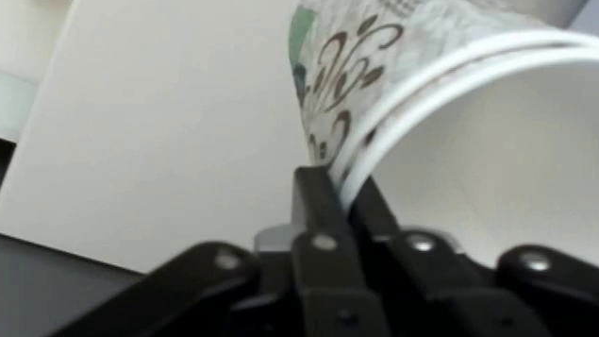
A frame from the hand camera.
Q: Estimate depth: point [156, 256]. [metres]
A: I'd say 0.532 metres.
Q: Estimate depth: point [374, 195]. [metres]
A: I'd say 0.156 metres.
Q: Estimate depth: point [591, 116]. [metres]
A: I'd say 0.193 metres.
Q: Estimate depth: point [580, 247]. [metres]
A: I'd say 0.206 metres.
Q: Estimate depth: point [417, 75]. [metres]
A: I'd say 0.155 metres.
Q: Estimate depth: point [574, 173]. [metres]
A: I'd say 0.203 metres.
